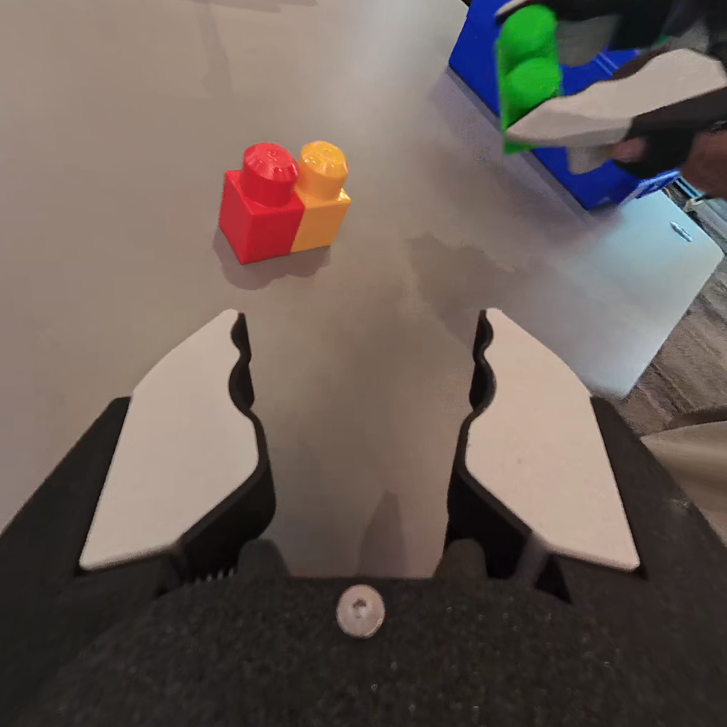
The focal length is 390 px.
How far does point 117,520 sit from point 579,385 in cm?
9.6

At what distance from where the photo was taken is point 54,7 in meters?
0.250

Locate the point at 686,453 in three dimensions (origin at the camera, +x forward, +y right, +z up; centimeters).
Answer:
(23.8, 19.4, -5.2)

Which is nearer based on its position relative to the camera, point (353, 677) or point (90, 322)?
point (353, 677)

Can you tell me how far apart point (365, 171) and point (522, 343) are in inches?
9.90

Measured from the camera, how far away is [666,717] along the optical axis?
43 mm

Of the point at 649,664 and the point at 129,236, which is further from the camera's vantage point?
the point at 129,236

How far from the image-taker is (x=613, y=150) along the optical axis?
0.663ft

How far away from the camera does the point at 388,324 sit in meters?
0.240

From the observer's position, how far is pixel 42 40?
0.234m

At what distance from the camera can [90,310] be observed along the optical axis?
0.175 meters

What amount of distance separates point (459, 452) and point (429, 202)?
0.949ft

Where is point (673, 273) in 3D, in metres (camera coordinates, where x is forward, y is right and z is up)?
(0.444, 0.359, 0.107)

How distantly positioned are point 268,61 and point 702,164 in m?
0.332

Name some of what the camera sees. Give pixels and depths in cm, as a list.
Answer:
- green block (526,67): 18.7 cm
- grey table (50,173): 19.6 cm
- red one-stud block (259,209): 18.8 cm
- orange one-stud block (323,199): 21.1 cm
- blue bin (481,37): 43.2 cm

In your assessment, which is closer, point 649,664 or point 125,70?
point 649,664

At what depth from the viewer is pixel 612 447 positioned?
0.077 m

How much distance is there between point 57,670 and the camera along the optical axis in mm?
50
